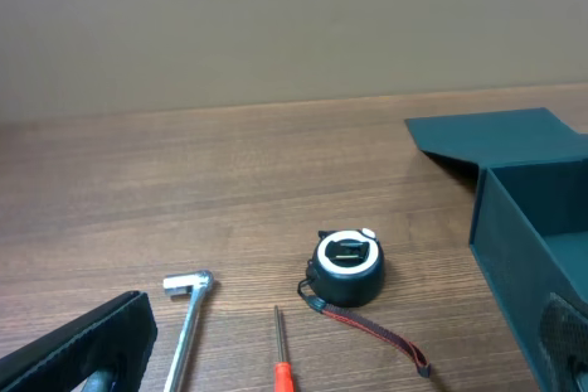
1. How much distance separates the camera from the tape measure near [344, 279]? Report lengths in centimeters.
Looks like 28.2 cm.
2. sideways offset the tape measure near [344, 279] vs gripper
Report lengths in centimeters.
Roughly 0.4 cm to the left.
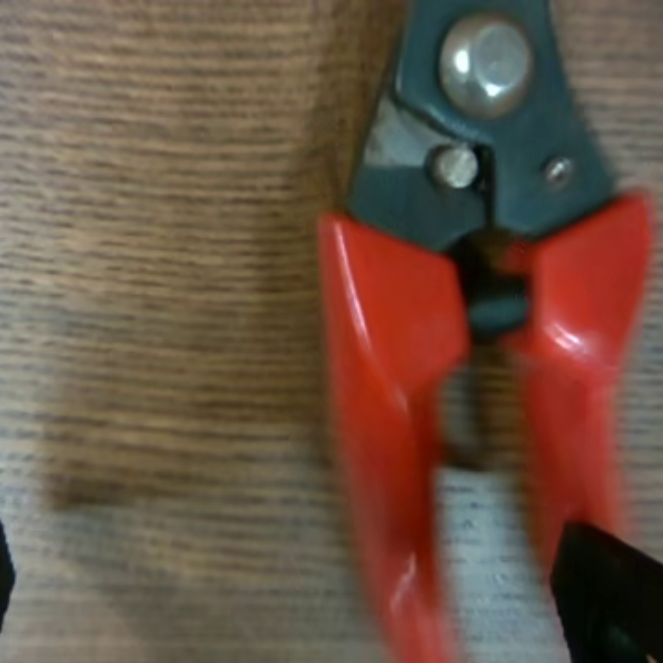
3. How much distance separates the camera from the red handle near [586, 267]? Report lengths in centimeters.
Looks like 8.6 cm.
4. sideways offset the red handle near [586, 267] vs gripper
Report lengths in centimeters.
Roughly 4.4 cm to the right.
